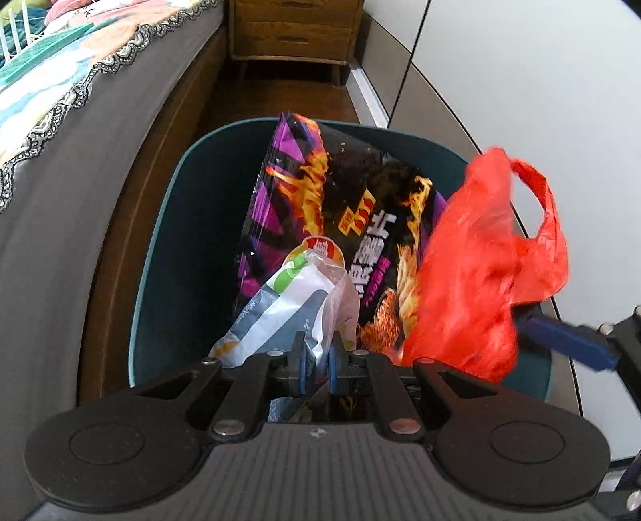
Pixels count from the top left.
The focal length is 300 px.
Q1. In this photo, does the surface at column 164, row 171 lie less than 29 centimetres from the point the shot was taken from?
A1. nope

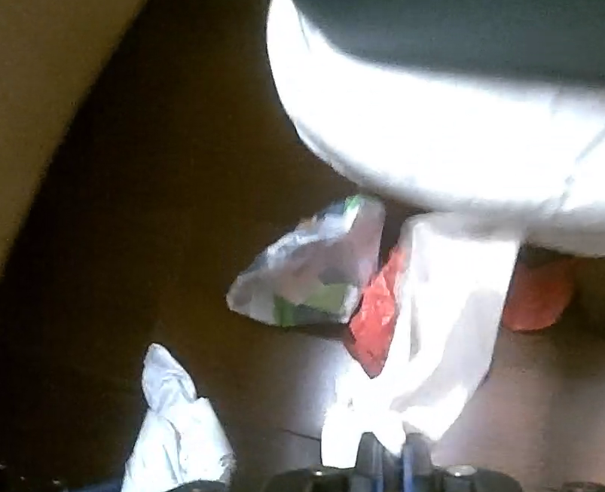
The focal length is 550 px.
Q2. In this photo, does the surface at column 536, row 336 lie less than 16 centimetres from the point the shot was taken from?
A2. nope

